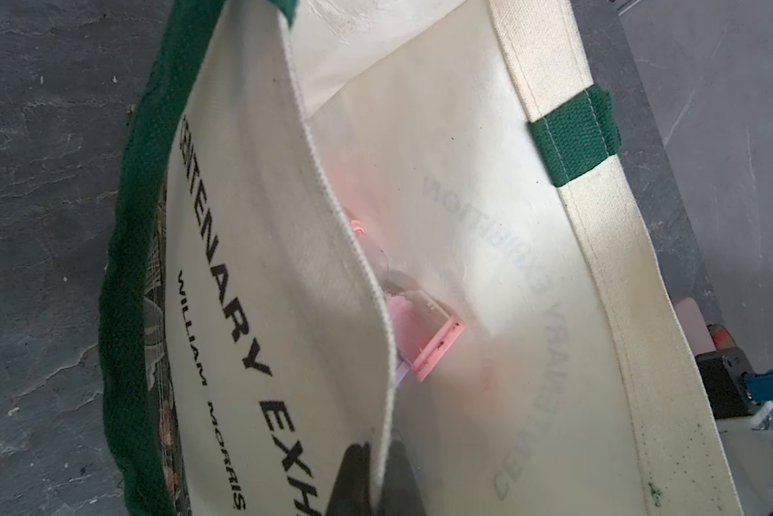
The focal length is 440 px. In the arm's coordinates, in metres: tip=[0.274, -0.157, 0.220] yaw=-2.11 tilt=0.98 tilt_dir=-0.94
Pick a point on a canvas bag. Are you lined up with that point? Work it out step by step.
Canvas bag: pixel (371, 79)
Spot straight below the gripper: (198, 448)
Gap right in the image ≈ 0.041 m
Gap up in the image ≈ 0.173 m
Image right, in the arm's axes = (cos(yaw), sin(yaw)) = (cos(-2.11), sin(-2.11)) = (-0.513, -0.858)
Image up, in the arm's axes = (-sin(yaw), cos(yaw)) = (0.858, -0.513)
Move = gap right × image right + gap up × image up = 0.041 × (-0.513, -0.858) + 0.173 × (0.858, -0.513) = (0.127, -0.124) m
New position = tip + move = (0.274, -0.157) + (0.127, -0.124) = (0.401, -0.281) m
Length of the move = √(0.127² + (-0.124)²) = 0.177 m
Lined up (within 0.02 m)? 0.177 ≥ 0.02, so no
